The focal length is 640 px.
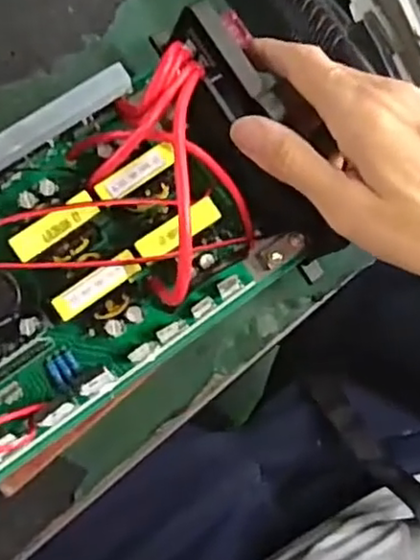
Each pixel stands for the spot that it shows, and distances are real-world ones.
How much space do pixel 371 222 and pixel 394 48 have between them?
14.9cm

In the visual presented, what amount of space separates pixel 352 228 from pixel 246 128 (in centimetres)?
6.4

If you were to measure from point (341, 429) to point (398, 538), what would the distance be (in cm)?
9.7

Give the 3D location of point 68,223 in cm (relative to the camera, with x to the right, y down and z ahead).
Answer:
(-6.3, -2.6, 29.2)

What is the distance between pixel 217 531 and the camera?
550 mm

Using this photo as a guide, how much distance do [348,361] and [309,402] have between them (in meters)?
0.061

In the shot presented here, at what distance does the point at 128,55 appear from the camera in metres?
0.357

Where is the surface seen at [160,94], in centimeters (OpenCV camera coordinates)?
(-2.2, -8.6, 28.8)

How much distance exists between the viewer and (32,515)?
0.347 metres

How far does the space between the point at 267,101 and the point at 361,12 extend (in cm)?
11.7

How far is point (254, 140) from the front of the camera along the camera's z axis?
10.85 inches

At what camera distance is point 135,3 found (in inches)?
14.03

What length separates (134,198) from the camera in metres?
0.294

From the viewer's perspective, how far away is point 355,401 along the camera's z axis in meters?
0.555

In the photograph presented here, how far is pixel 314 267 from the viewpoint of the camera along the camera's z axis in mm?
345

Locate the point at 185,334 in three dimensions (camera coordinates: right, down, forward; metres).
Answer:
(-0.012, 0.026, 0.330)

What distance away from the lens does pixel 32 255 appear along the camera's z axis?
0.292 meters

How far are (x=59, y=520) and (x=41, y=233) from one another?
0.506ft
